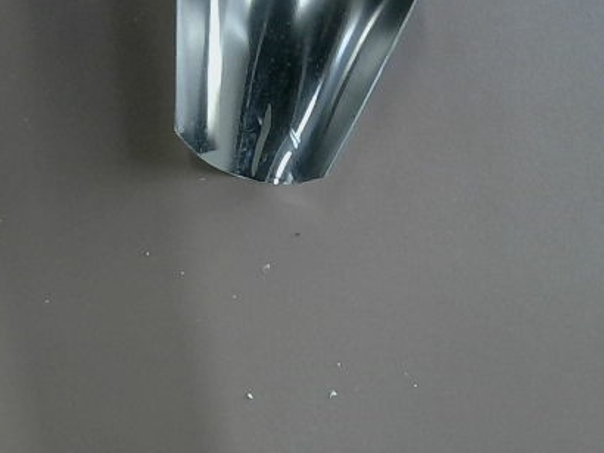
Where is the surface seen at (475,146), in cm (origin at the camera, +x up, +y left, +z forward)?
(3.5, -7.7, 31.1)

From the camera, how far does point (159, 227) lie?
31.2 cm

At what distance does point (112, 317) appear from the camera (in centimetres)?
31.7

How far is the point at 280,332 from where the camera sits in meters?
0.319

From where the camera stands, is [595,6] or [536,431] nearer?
[595,6]

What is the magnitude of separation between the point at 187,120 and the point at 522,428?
0.209 metres

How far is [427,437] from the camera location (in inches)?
12.82

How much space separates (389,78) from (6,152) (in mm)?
179

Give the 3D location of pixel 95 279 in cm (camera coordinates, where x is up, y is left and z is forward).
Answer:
(-2.5, 9.8, 31.4)

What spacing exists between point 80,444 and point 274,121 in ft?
0.595

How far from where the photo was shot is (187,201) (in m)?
0.311

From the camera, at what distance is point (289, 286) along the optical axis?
0.317 metres

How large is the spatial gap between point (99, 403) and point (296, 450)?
0.319 ft

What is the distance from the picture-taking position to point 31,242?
312 millimetres

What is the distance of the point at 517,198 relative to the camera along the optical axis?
0.314 m

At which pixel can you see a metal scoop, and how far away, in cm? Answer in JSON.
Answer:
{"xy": [293, 19], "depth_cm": 28.2}
